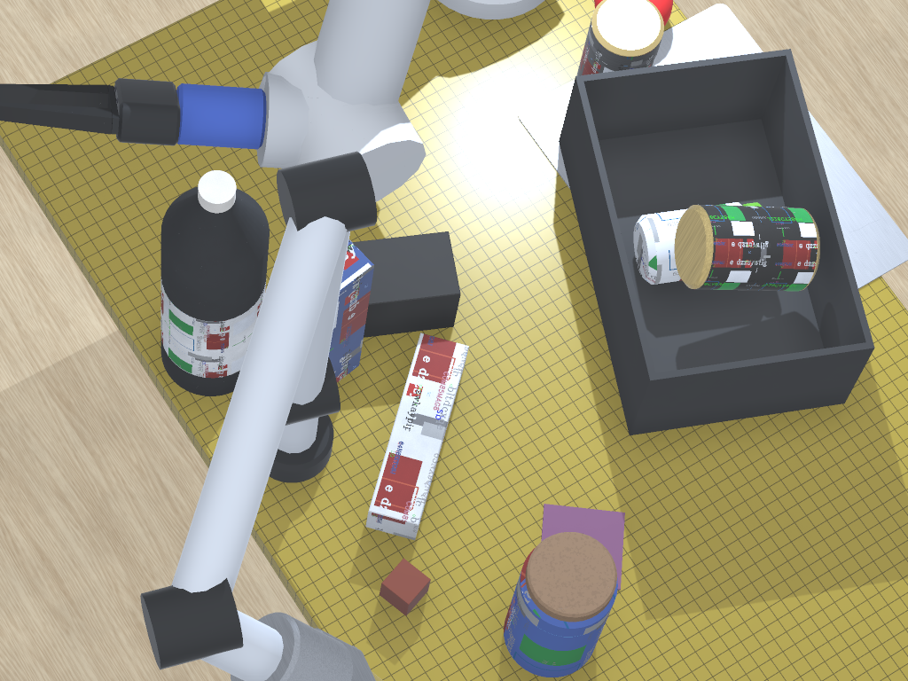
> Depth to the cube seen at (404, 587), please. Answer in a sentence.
Its depth is about 2.43 metres.
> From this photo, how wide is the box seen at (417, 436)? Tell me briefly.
About 0.04 metres, judging by the image.
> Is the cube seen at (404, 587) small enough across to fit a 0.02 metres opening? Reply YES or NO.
NO
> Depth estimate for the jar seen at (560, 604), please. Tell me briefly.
Roughly 2.31 metres.
